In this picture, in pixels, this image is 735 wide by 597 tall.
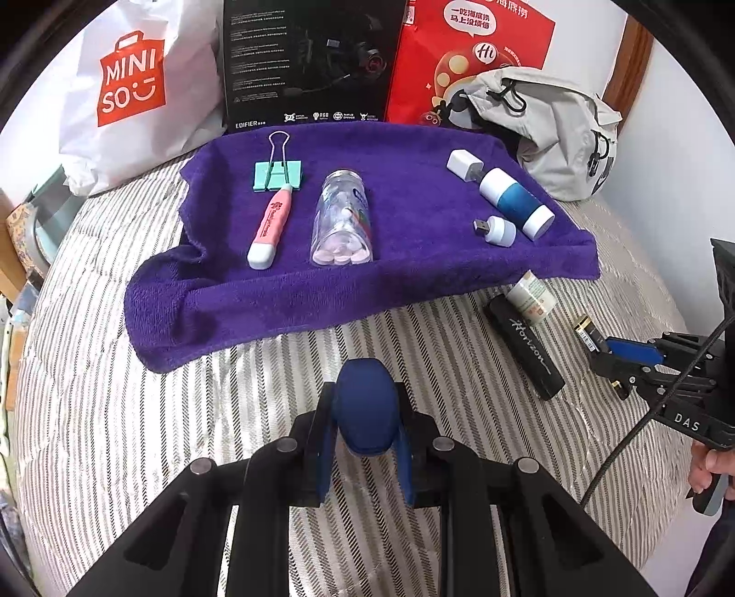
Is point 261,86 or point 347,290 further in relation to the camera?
point 261,86

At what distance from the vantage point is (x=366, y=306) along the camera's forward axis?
16.3 centimetres

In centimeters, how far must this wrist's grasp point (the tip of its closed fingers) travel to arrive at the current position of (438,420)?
4.8

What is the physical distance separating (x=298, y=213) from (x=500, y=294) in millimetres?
168

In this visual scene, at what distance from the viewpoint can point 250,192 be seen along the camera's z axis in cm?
21.7

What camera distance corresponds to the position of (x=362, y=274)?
5.68 inches

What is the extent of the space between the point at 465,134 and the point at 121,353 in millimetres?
407

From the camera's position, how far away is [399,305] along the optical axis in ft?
0.571

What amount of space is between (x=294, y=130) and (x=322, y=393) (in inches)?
10.25

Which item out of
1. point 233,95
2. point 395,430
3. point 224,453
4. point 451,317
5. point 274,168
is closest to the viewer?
point 395,430

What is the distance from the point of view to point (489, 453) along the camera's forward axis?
0.443 feet

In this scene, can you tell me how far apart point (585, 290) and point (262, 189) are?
31.8cm

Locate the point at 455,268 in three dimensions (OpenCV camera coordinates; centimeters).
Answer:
(5.4, -2.9, 15.8)

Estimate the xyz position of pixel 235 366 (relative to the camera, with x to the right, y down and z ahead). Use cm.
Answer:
(-7.2, 2.7, 14.7)

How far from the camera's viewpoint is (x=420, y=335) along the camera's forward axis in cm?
17.0

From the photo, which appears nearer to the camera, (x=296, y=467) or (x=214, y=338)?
(x=296, y=467)

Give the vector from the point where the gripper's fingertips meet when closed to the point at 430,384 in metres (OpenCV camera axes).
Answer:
(0.039, 0.003, 0.024)

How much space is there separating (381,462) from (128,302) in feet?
0.497

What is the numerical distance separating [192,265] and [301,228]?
0.088m

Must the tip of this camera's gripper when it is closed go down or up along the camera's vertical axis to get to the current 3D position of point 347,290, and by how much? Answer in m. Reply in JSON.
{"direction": "up", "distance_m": 0.050}

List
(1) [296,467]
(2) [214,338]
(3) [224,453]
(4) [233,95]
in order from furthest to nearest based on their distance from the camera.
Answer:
(4) [233,95] > (2) [214,338] > (3) [224,453] > (1) [296,467]

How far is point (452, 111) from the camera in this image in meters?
0.295

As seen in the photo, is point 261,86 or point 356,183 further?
point 261,86

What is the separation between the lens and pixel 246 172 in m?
0.227

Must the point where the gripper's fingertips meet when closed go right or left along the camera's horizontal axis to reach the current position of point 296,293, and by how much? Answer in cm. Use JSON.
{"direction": "left", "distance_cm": 3.3}

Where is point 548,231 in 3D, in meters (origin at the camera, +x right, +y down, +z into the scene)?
(0.187, -0.088, 0.231)

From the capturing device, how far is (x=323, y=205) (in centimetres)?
17.8
